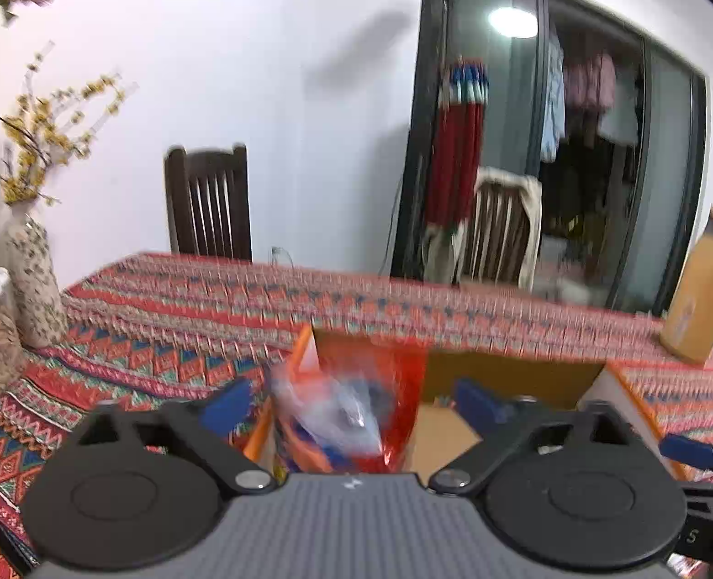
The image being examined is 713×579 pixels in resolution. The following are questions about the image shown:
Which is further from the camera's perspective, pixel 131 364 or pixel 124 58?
pixel 124 58

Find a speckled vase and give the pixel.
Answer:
[35, 284]

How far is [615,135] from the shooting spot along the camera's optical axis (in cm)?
208.8

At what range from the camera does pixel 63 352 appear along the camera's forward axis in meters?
0.307

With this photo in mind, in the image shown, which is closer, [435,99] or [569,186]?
[435,99]

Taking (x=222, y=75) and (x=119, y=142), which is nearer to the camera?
(x=119, y=142)

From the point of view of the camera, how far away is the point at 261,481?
5.8cm

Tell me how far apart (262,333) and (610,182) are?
4102 millimetres

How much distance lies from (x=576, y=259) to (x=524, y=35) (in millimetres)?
2594

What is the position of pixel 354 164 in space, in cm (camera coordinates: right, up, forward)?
(-0.9, 67.3, 175.9)

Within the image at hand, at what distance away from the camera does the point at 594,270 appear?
307.5 centimetres

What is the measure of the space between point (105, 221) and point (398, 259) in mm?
1563

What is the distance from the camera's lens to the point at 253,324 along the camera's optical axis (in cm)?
43.9

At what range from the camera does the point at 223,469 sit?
0.060m

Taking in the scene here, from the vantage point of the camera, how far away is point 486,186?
4.808 feet

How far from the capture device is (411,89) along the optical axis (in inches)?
62.97

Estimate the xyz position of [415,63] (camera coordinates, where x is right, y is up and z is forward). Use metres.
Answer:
(0.319, 1.222, 1.538)

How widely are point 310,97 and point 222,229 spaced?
1.067 meters
